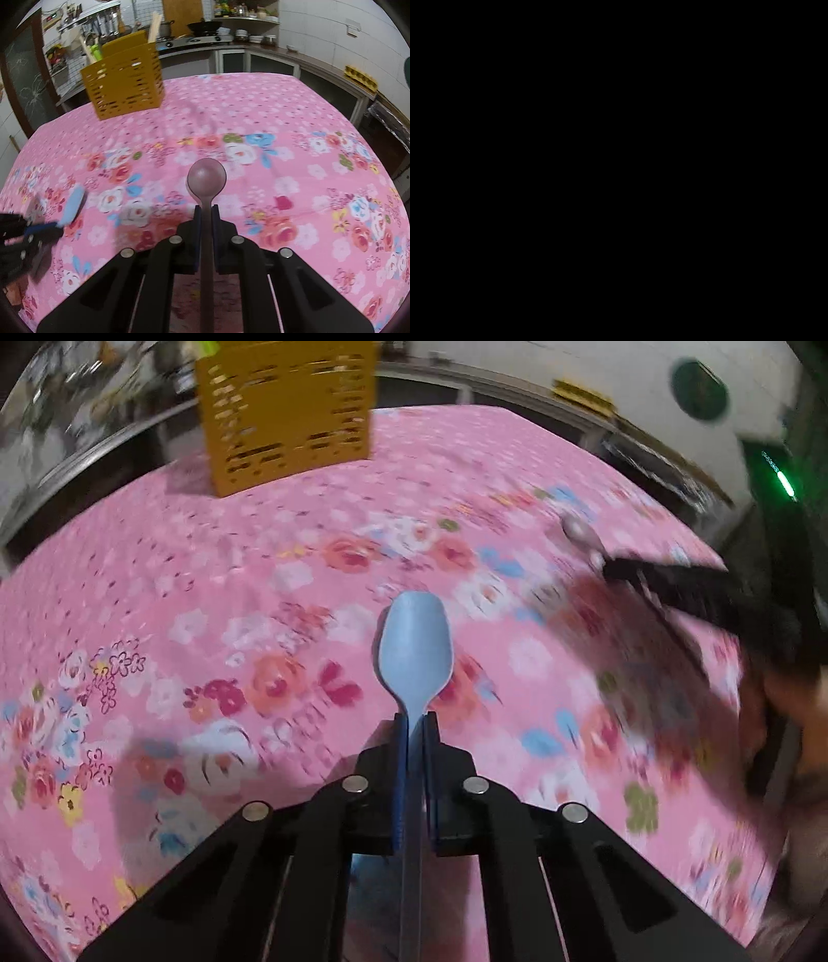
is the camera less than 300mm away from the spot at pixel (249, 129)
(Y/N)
Y.
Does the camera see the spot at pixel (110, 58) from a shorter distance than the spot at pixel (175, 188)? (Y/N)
N.
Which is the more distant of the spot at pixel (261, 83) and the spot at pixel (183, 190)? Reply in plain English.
The spot at pixel (261, 83) is deeper.
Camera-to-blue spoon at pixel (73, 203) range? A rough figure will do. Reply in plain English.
Close to 137mm.
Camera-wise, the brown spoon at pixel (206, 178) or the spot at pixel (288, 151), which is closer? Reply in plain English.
Pretty sure it's the brown spoon at pixel (206, 178).
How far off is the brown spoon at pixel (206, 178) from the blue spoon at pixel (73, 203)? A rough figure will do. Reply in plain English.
Roughly 164mm.
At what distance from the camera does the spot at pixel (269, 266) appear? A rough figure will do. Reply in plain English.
Depth: 66mm.
